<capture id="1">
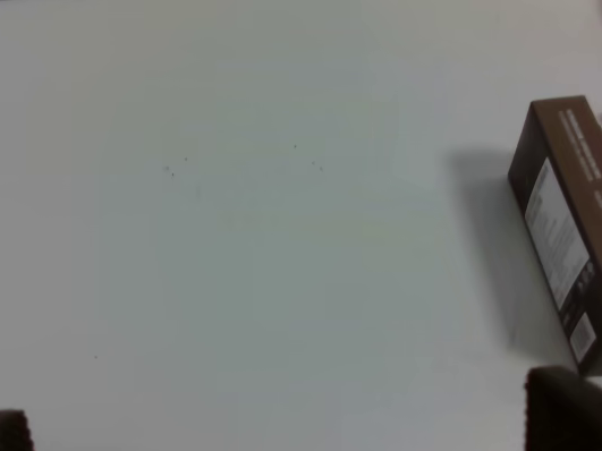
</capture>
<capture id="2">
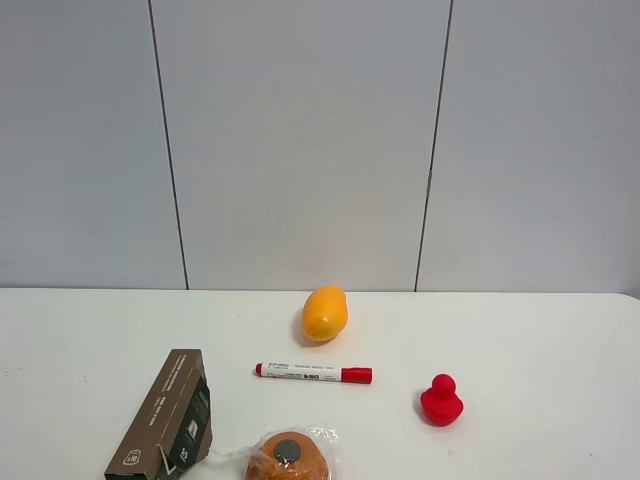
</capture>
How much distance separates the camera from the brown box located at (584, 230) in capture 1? 14.2 inches
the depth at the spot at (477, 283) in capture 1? 16.4 inches
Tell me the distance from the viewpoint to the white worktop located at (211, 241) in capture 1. 17.2 inches
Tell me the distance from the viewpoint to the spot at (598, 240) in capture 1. 14.0 inches
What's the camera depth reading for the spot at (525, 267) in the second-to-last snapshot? 16.7 inches
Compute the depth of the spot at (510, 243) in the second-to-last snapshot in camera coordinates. 17.0 inches
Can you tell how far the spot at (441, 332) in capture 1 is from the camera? 15.6 inches
